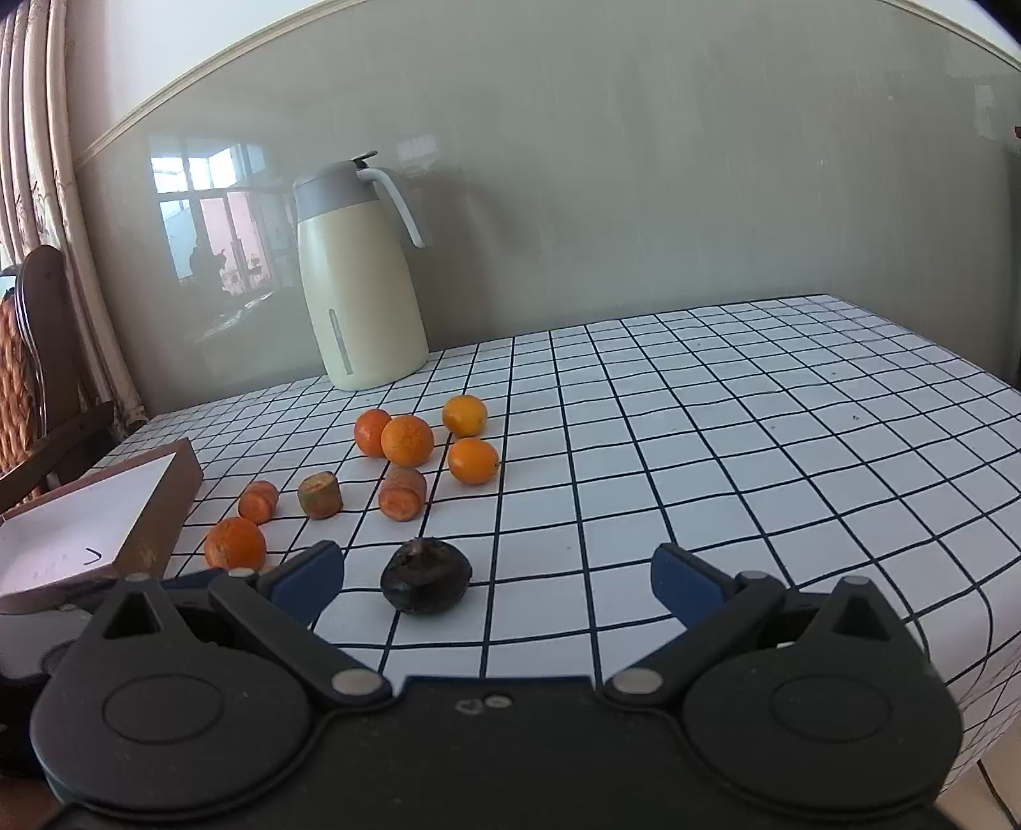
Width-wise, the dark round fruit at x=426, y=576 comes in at 4 centimetres.
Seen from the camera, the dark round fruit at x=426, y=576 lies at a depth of 21 centimetres.
